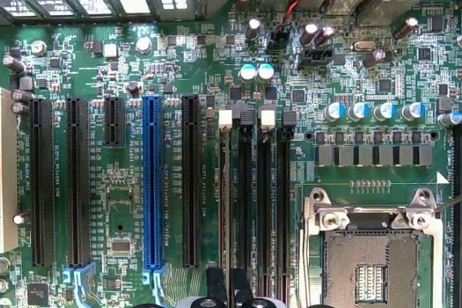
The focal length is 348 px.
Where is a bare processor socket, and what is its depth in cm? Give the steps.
Position in the image: (371, 273)
Opposite edges: (300, 266), (442, 266)
Span in the image = 442 - 300 = 142 px
Real span ≈ 7.6 cm
Distance from the camera = focal length · real span / span in the image = 348 · 7.6 / 142 = 18.6 cm
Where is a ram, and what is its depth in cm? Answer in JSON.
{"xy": [224, 195], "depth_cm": 18.5}
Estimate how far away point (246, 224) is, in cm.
18.5
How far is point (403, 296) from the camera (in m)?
0.18
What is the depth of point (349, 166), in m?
0.19
